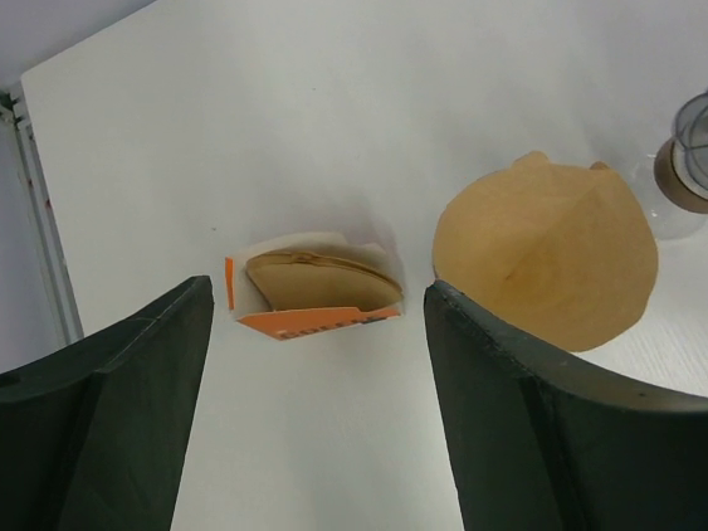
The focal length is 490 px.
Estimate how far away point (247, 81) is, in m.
0.579
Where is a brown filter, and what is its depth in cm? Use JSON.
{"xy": [547, 242], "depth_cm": 29.0}
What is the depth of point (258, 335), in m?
0.514
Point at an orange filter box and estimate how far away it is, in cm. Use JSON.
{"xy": [250, 311], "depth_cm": 41.3}
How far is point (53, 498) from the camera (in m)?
0.068
